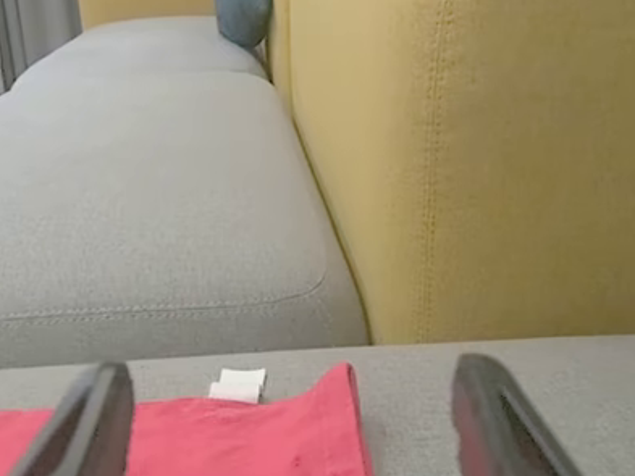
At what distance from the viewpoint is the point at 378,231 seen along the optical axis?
0.65 meters

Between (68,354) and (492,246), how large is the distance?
0.34 metres

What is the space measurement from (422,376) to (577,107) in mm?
226

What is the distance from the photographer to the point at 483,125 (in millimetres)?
549

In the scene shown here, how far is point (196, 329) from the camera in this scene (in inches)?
24.73

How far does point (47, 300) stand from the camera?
62.9 cm

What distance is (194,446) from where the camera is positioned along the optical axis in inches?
14.05

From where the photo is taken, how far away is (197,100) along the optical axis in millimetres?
1291

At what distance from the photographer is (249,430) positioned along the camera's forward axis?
36.8cm

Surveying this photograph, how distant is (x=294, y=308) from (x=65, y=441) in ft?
1.85

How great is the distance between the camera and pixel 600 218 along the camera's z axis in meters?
0.57

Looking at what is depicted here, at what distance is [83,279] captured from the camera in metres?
0.65

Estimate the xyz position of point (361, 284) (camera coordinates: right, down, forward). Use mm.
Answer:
(39, 43, 724)

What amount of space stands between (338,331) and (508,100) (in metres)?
0.24

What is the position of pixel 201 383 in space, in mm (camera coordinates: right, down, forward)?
(-65, 82, 438)

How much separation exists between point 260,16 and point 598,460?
1.61m

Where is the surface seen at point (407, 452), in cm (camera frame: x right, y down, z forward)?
(4.1, 9.9, 35.9)

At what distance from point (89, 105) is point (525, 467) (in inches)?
48.29
